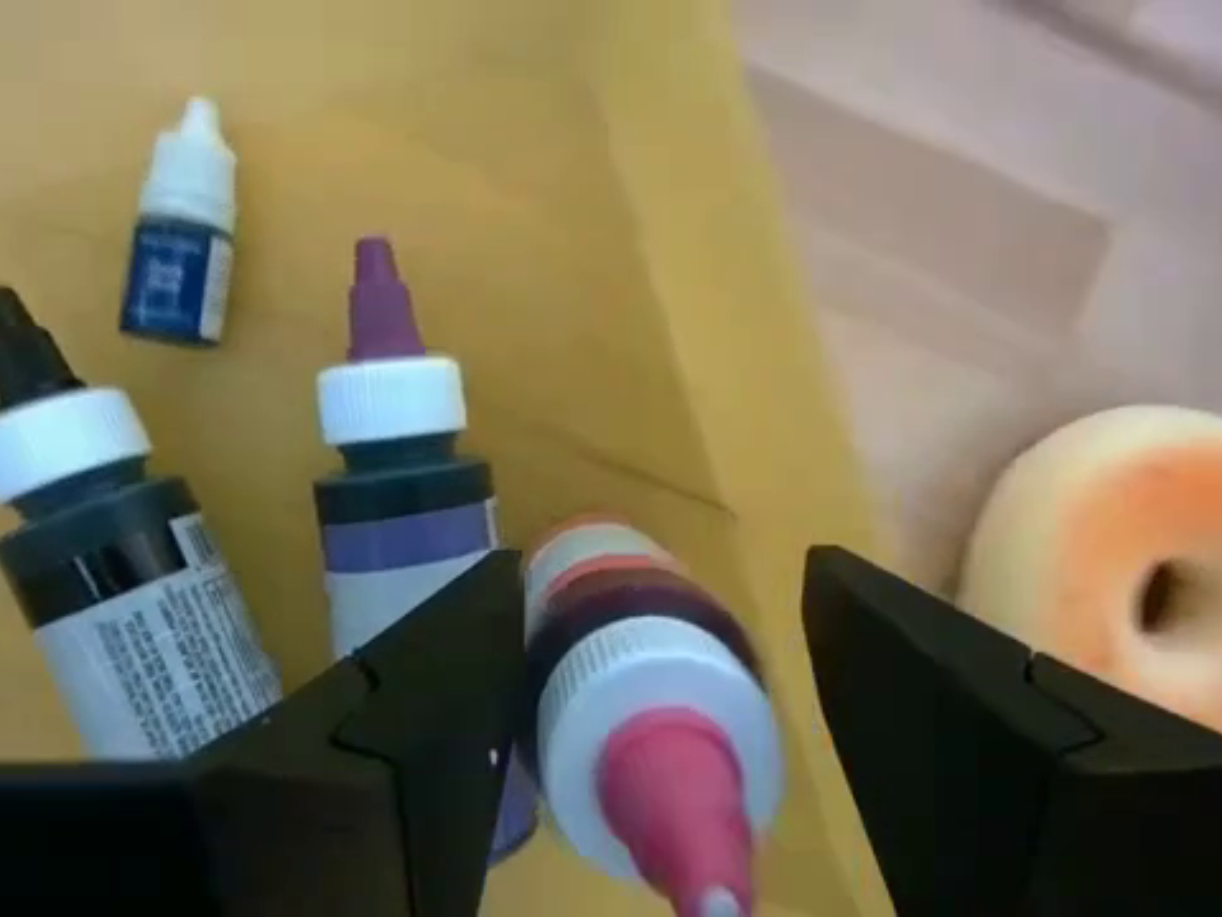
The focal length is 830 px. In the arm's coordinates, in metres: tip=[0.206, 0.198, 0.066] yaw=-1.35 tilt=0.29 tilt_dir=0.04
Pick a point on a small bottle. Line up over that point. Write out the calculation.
Small bottle: pixel (625, 635)
Going straight down, the gripper lands at: (687, 601)
Gap right in the picture ≈ -0.009 m
Gap up in the picture ≈ 0.001 m
Picture right, in the arm's axes = (cos(yaw), sin(yaw)) = (cos(-1.35), sin(-1.35)) = (0.219, -0.976)
Picture up, in the arm's axes = (-sin(yaw), cos(yaw)) = (0.976, 0.219)
Move = gap right × picture right + gap up × picture up = -0.009 × (0.219, -0.976) + 0.001 × (0.976, 0.219) = (-0.001, 0.009) m
Goal = tip + move = (0.206, 0.198) + (-0.001, 0.009) = (0.205, 0.207) m
Length of the move = √((-0.001)² + 0.009²) = 0.009 m
Lined up already (within 0.02 m)? 0.009 < 0.02, so yes
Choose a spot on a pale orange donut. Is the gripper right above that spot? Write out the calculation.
Pale orange donut: pixel (1157, 574)
Going straight down, the gripper lands at: (687, 601)
Gap right in the picture ≈ 0.120 m
Gap up in the picture ≈ -0.013 m, ignoring height (the point only appears above the landing spot because of the viewpoint)
Picture right, in the arm's axes = (cos(yaw), sin(yaw)) = (cos(-1.35), sin(-1.35)) = (0.219, -0.976)
Picture up, in the arm's axes = (-sin(yaw), cos(yaw)) = (0.976, 0.219)
Move = gap right × picture right + gap up × picture up = 0.120 × (0.219, -0.976) + (-0.013) × (0.976, 0.219) = (0.014, -0.120) m
Goal = tip + move = (0.206, 0.198) + (0.014, -0.120) = (0.220, 0.078) m
Length of the move = √(0.014² + (-0.120)²) = 0.121 m
Lined up (within 0.02 m)? 0.121 ≥ 0.02, so no
